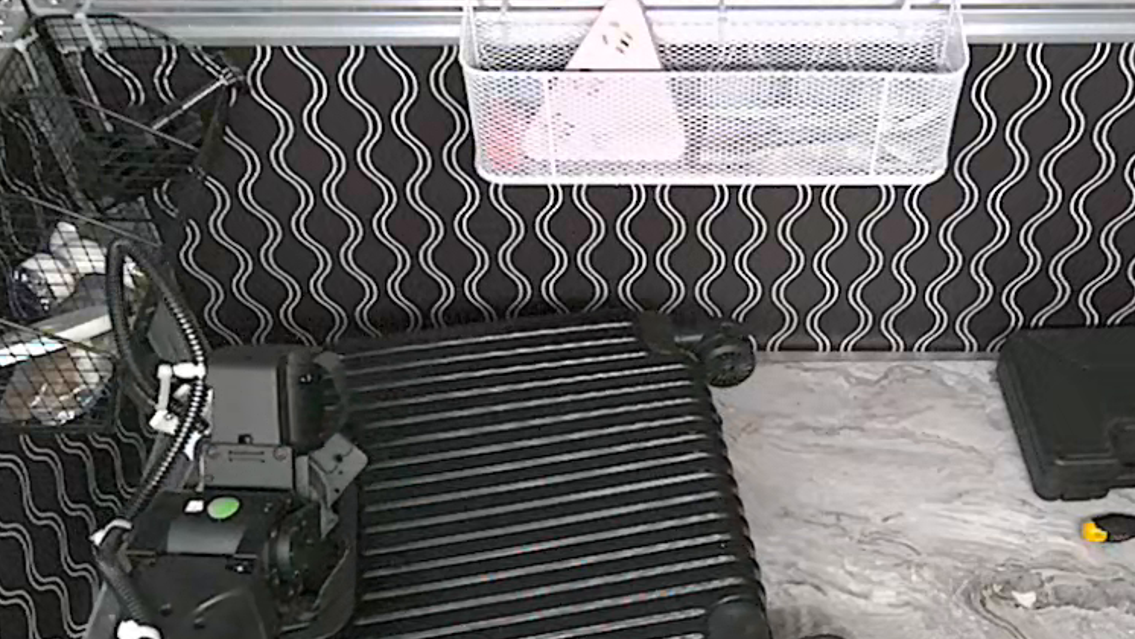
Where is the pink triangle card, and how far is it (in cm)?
(615, 102), 87.5 cm
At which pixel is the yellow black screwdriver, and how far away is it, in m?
(1105, 528), 1.062 m
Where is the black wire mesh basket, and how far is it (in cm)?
(9, 277), 85.0 cm
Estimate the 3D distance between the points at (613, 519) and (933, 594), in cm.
35.9
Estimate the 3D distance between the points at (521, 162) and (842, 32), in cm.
28.6
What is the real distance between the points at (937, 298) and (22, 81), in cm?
86.9
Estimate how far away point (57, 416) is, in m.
0.793
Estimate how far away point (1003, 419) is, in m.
1.175
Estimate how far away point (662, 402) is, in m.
0.907
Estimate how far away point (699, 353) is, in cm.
99.2
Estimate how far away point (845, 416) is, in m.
1.183
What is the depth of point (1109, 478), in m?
1.070
